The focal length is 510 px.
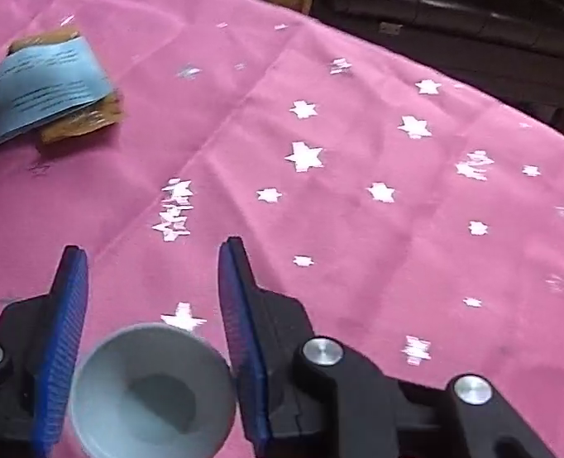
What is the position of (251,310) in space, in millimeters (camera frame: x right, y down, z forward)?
(-5, 16, 97)

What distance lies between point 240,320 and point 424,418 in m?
0.040

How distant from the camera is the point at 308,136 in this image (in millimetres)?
233

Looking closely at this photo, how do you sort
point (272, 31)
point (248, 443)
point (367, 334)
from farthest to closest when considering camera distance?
point (272, 31)
point (367, 334)
point (248, 443)

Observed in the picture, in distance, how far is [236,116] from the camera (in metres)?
0.232

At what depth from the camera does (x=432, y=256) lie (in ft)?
0.675

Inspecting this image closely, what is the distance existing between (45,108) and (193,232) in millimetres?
83

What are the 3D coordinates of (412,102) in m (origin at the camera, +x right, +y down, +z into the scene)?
(0.072, -0.064, 0.262)

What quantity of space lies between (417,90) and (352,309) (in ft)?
0.464

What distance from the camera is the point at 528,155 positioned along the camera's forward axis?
25.5cm

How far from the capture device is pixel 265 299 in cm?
10.0

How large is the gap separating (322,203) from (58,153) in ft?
0.375

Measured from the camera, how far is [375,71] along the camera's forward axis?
0.893 ft

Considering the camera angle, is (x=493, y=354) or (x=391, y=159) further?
(x=391, y=159)

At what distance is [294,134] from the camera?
232mm

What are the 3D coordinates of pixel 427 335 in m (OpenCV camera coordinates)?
(0.056, 0.041, 0.184)

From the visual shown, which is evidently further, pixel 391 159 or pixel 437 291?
pixel 391 159

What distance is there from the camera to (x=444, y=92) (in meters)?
0.271

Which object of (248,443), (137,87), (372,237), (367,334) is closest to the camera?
(248,443)

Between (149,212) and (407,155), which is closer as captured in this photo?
(149,212)

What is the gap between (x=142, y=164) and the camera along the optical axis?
8.08 inches

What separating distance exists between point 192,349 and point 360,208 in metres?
0.128

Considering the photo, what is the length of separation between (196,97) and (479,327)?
0.544 ft
